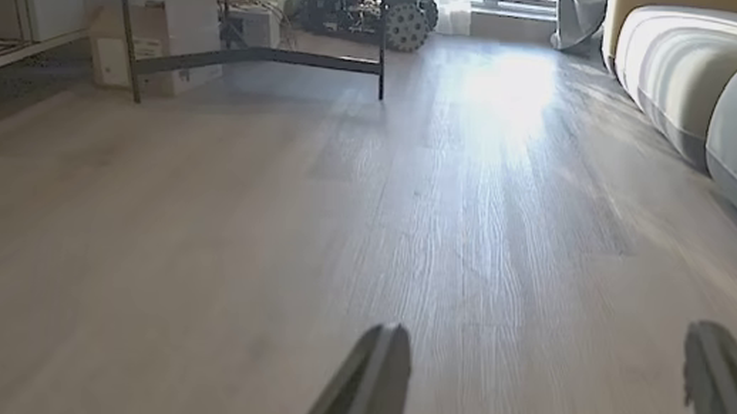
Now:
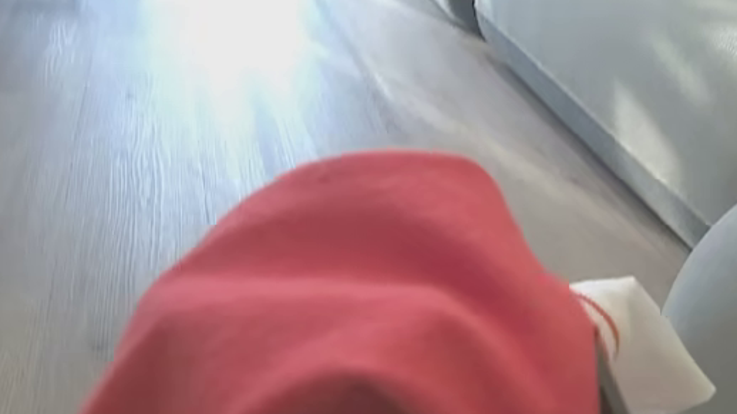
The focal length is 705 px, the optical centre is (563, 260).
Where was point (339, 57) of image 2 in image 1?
[581, 180]
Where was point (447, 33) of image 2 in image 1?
[677, 168]
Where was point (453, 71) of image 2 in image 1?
[677, 200]
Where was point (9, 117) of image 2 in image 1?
[328, 198]
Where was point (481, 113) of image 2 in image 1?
[699, 238]
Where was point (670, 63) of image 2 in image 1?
out of view
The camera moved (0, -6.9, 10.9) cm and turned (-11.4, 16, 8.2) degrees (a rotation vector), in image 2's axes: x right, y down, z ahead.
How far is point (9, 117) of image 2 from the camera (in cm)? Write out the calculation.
Match in image 1: (328, 198)
Lens distortion: too large to triangulate
Depth by eye ≈ 115.8 cm
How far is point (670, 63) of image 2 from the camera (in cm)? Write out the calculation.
Match in image 1: out of view, so can't triangulate
Depth by eye ≈ 99.5 cm
